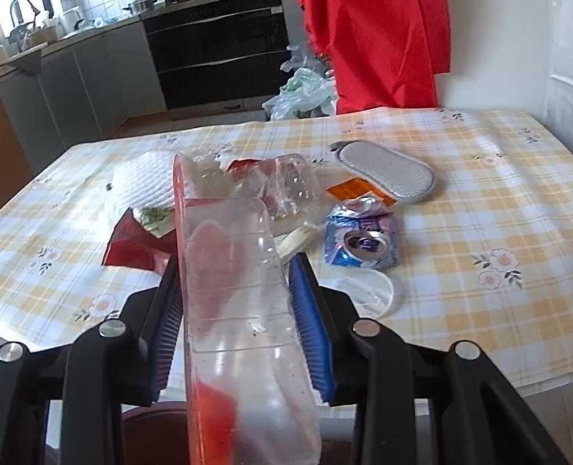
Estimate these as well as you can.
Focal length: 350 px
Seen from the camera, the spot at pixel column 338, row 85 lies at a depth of 70.3 cm.
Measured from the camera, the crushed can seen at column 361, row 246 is 37.0 cm away.
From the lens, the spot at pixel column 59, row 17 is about 190.8 cm away.
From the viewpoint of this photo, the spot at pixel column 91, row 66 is 171.8 cm away.
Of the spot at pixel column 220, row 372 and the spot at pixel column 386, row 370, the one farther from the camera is the spot at pixel column 220, row 372.
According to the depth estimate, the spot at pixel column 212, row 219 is 14.4 cm from the camera.
